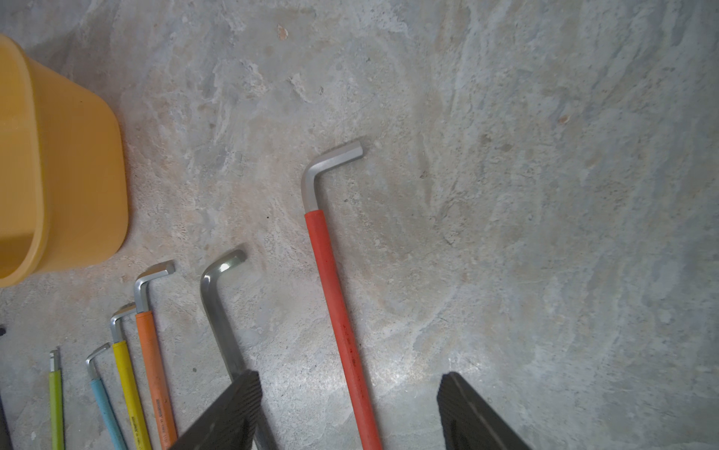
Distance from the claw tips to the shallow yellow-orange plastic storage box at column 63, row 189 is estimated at 222 millimeters.
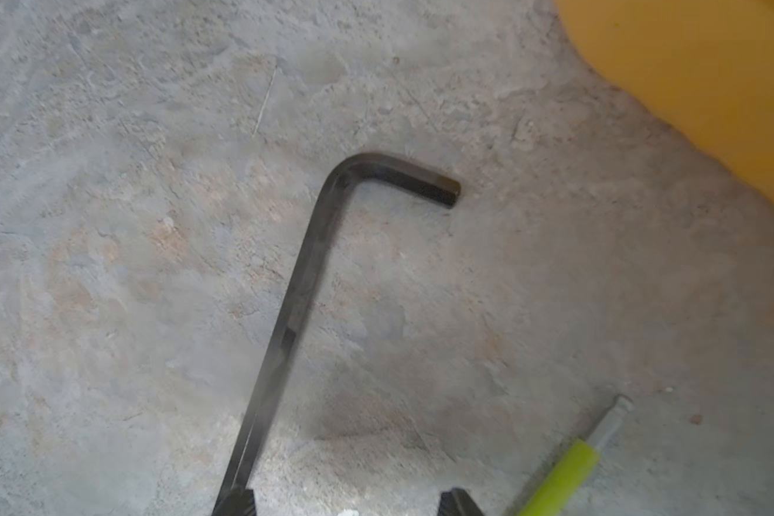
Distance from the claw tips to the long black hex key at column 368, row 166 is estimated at 91 millimeters.
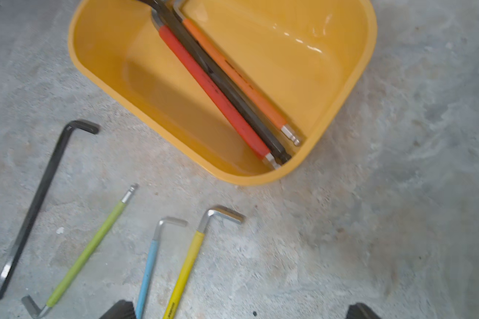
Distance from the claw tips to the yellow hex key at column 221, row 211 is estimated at 137 millimeters.
